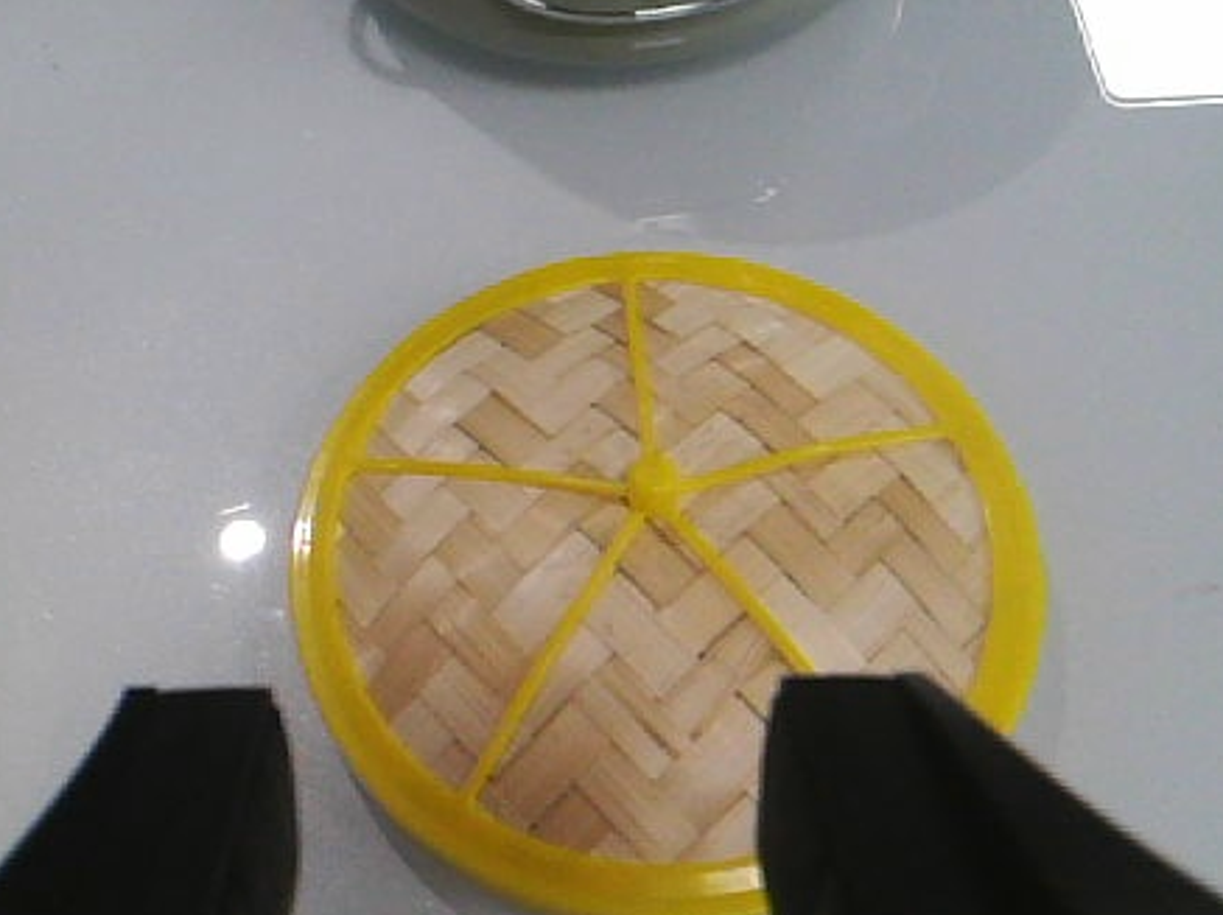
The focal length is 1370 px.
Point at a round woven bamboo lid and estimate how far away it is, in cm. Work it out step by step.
Position in the image: (642, 485)
Opposite edges: (375, 796), (929, 355)
Size in pixels = √((929 - 375)² + (796 - 355)²) = 708 px
Physical size ≈ 21.8 cm
Depth = focal length × physical size / size in pixels = 1370 × 21.8 / 708 = 42.2 cm
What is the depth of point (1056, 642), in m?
0.404
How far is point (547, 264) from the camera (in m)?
0.477
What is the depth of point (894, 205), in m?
0.502
